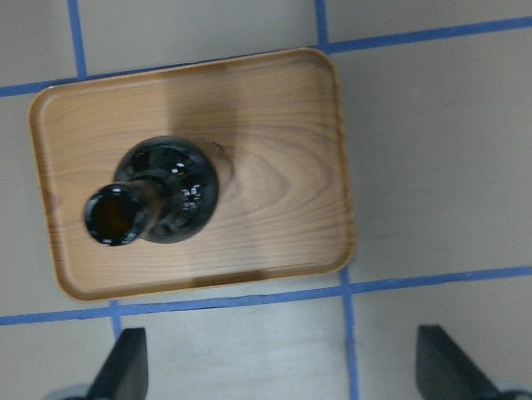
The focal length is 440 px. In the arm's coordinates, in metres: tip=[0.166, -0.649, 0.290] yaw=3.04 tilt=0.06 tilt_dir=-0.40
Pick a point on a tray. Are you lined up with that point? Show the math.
Tray: at (281, 223)
Where the gripper would land: (274, 209)
Error right in the image ~ 0.007 m
Error up in the image ~ -0.015 m
Image right, in the arm's axes = (cos(yaw), sin(yaw)) = (cos(3.04), sin(3.04)) = (-0.995, 0.101)
Image up, in the arm's axes = (-sin(yaw), cos(yaw)) = (-0.101, -0.995)
Move = error right * image right + error up * image up = 0.007 * (-0.995, 0.101) + (-0.015) * (-0.101, -0.995) = (-0.005, 0.016) m
New position = tip + move = (0.166, -0.649) + (-0.005, 0.016) = (0.161, -0.633) m
Distance to move = sqrt((-0.005)**2 + 0.016**2) = 0.017 m
Lined up (within 0.02 m)? 0.017 < 0.02, so yes
